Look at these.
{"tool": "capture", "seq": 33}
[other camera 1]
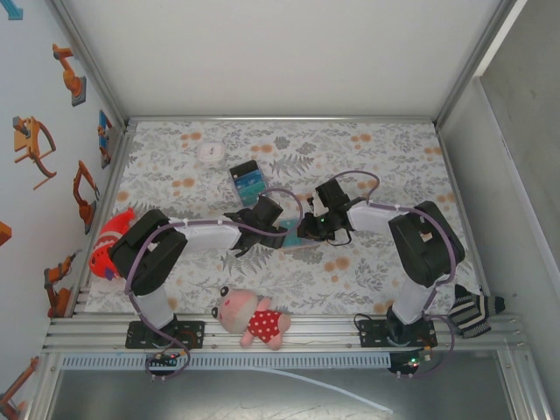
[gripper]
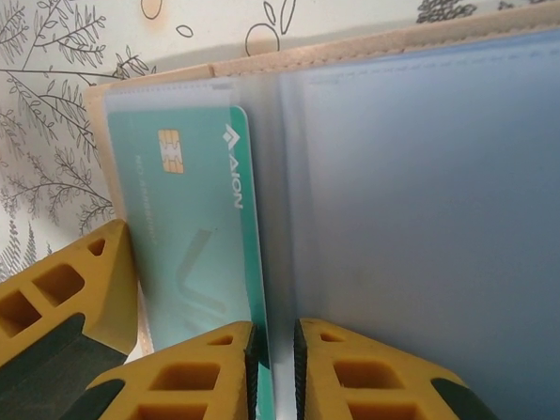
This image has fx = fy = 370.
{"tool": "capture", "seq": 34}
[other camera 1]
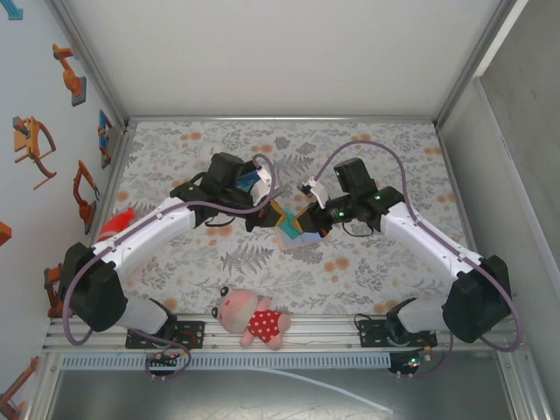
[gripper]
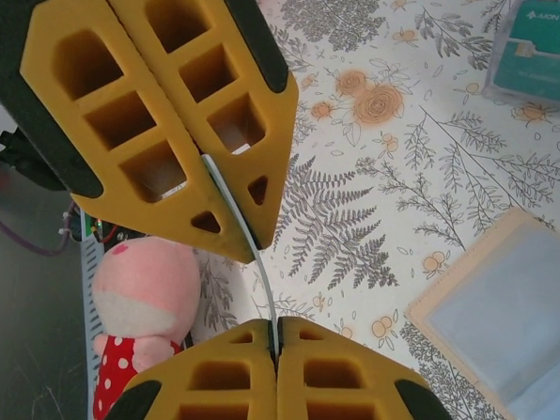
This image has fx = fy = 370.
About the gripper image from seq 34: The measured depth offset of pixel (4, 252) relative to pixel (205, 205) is 19.5 inches.
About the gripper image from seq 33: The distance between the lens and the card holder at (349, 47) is 2.8 inches.
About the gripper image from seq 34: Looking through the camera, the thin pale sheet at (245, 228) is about 3.1 inches away.
